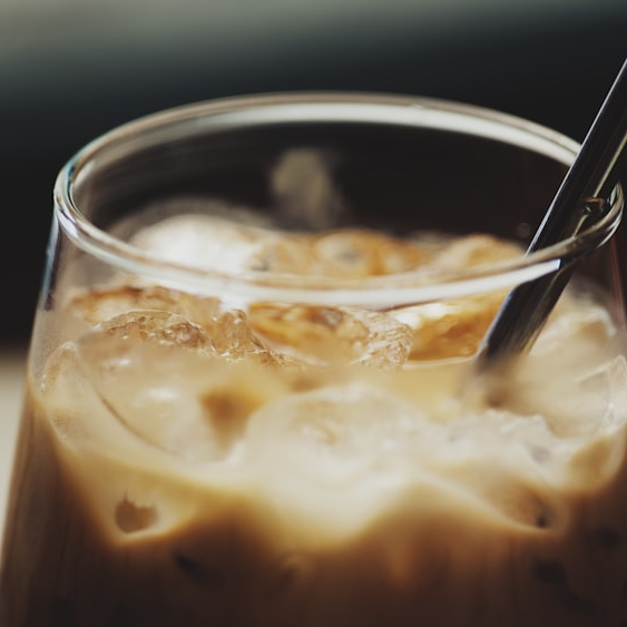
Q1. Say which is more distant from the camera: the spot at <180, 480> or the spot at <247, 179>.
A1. The spot at <247, 179>.

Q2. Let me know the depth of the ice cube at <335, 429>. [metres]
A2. 0.208 m.

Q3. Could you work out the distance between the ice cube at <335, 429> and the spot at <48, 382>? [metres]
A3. 0.040 m.

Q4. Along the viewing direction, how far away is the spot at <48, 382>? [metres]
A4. 0.227 m.

